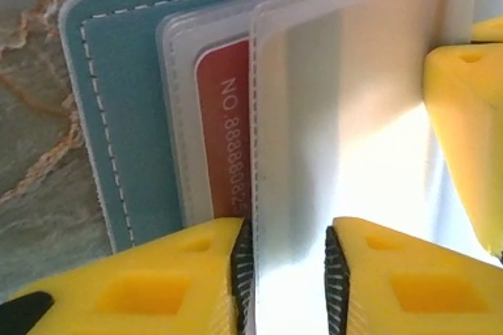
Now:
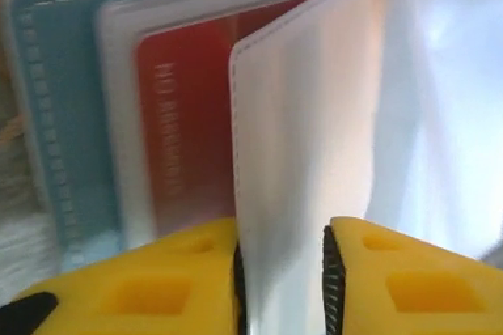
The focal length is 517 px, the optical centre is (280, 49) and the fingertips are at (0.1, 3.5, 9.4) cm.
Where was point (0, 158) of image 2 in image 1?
[29, 198]
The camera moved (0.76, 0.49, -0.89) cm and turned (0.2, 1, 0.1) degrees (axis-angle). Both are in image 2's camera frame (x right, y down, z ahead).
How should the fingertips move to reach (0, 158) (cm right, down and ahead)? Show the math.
Match in image 1: (29, 198)
Lens distortion: small
Corrected for the turn = (29, 198) rotated by (-0.2, -1, -0.1) degrees = (18, 202)
Disparity in y = 202 - 158 = 44 px
Pixels from centre = 202 - 49 = 153 px
Depth = (focal length * move down - pixels from centre * move ahead) / disparity = (517 * 0.49 - 153 * (-0.89)) / 44 = (253.33 - (-136.17)) / 44 = 389.5 / 44 = 8.9 cm
Right of the camera = (x - centre x) * depth / focal length = (0 - 280) * 8.9 / 517 = -4.8 cm
Down from the camera = (y - centre y) * depth / focal length = (158 - 49) * 8.9 / 517 = 1.9 cm
Offset = (right, down, depth) - fingertips = (-4.8, 1.9, 8.9) - (0.1, 3.5, 9.4) = (-4.9, -1.6, -0.5) cm
Between the fingers? maybe
